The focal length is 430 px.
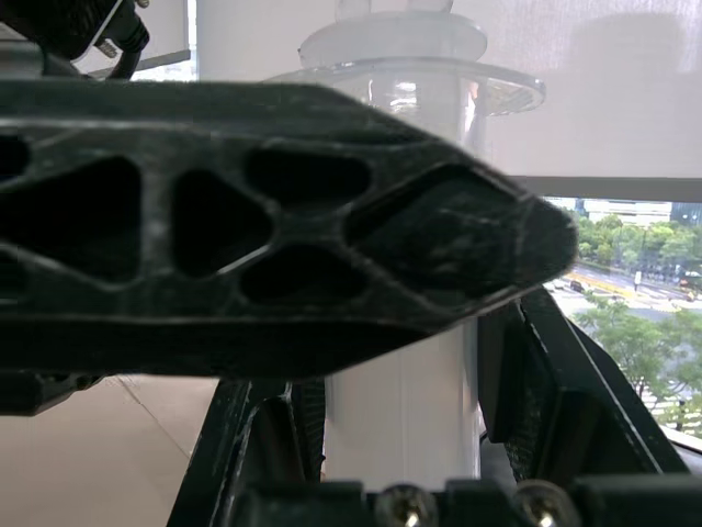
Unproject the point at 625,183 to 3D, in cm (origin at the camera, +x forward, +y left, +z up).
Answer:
(47.1, -30.7, 8.7)

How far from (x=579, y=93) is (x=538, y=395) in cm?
53.1

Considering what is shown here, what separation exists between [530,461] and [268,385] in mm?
40

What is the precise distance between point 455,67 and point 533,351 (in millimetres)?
45

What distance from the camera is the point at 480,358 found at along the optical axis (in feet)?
0.27

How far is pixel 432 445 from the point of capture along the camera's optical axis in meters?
0.08

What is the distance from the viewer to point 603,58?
46.9 centimetres

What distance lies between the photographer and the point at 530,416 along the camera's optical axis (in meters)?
0.07

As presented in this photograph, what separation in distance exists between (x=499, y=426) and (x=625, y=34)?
53.5 cm

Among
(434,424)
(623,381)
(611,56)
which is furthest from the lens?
(611,56)

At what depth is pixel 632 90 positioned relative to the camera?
18.02 inches

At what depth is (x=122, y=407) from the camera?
1.477 ft

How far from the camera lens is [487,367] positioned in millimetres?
78

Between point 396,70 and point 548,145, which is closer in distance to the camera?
point 396,70

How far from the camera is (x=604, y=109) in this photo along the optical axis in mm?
476

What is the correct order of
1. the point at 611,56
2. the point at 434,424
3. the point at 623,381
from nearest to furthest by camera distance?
the point at 623,381 < the point at 434,424 < the point at 611,56

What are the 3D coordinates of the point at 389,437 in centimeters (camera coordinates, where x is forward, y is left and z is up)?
(8.3, -0.9, -3.3)

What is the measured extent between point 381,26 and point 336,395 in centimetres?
6.6

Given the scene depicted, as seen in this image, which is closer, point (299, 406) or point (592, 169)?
point (299, 406)

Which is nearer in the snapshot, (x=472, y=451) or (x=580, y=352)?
(x=580, y=352)

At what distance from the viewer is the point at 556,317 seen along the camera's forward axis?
6.6cm

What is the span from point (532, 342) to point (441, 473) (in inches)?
1.51

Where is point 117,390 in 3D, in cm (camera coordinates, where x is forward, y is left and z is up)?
(48.5, 24.7, -13.9)
